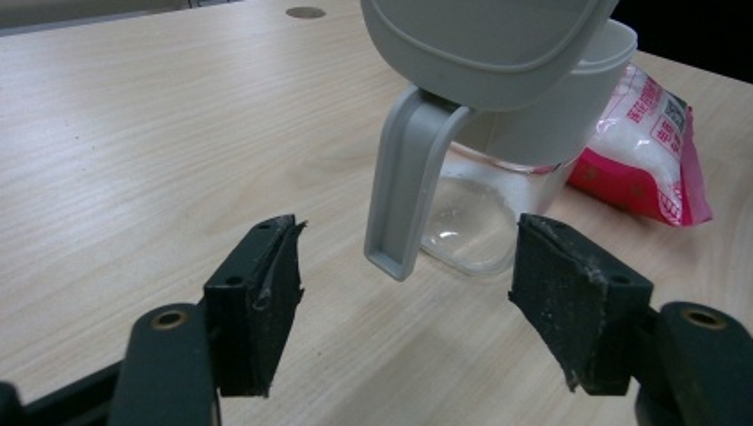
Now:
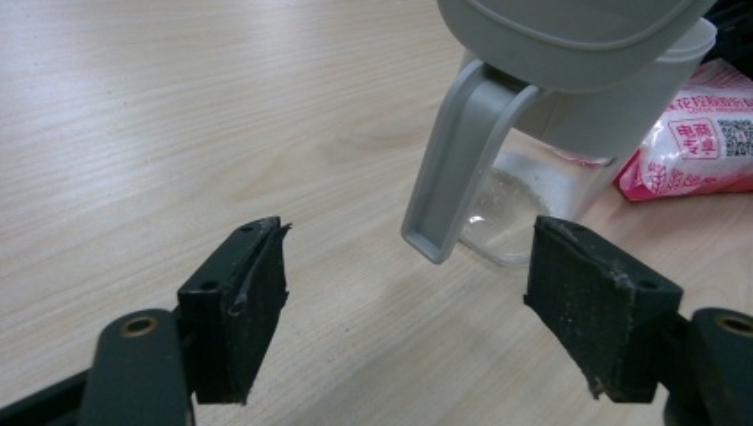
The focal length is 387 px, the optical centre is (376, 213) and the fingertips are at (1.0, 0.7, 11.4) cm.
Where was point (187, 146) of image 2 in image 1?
[156, 184]
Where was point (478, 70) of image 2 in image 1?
[414, 94]
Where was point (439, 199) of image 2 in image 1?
[393, 219]
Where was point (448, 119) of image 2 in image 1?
[391, 142]
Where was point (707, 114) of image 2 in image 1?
[653, 107]
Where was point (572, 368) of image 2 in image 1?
[542, 369]
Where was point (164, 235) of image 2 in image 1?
[137, 275]
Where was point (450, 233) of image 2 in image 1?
[407, 251]
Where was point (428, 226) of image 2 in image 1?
[390, 244]
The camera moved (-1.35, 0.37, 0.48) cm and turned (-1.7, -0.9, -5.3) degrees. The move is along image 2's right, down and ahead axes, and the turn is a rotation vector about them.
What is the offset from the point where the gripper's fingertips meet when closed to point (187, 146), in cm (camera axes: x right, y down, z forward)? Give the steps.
Same point in image 1: (156, 184)
Lens distortion: small
Corrected for the turn = (156, 184) rotated by (1.7, 0.9, 5.3) degrees = (167, 153)
Disparity in x = 167 - 187 = -20 px
Pixels from centre = 167 - 376 = -209 px
Depth = (focal length × move right - pixels from centre × move ahead) / disparity = (387 × (-1.35) - (-209) × 0.48) / (-20) = (-522.45 - (-100.32)) / (-20) = -422.13 / (-20) = 21.1 cm
Right of the camera = (x - centre x) × depth / focal length = (187 - 376) × 21.1 / 387 = -10.3 cm
Down from the camera = (y - centre y) × depth / focal length = (146 - 213) × 21.1 / 387 = -3.7 cm
From the fingertips = (right, down, depth) - fingertips = (-10.3, -3.7, 21.1) - (1.0, 0.7, 11.4) = (-11.3, -4.4, 9.7) cm
Between the fingers? no
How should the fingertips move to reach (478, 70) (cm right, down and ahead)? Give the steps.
Same point in image 1: (414, 94)
Lens distortion: small
Corrected for the turn = (414, 94) rotated by (1.7, 0.9, 5.3) degrees = (432, 85)
Disparity in x = 432 - 478 = -46 px
Pixels from centre = 432 - 376 = 56 px
Depth = (focal length × move right - pixels from centre × move ahead) / disparity = (387 × (-1.35) - 56 × 0.48) / (-46) = (-522.45 - 26.88) / (-46) = -549.33 / (-46) = 11.9 cm
Right of the camera = (x - centre x) × depth / focal length = (478 - 376) × 11.9 / 387 = 3.1 cm
Down from the camera = (y - centre y) × depth / focal length = (70 - 213) × 11.9 / 387 = -4.4 cm
From the fingertips = (right, down, depth) - fingertips = (3.1, -4.4, 11.9) - (1.0, 0.7, 11.4) = (2.1, -5.1, 0.5) cm
Between the fingers? no
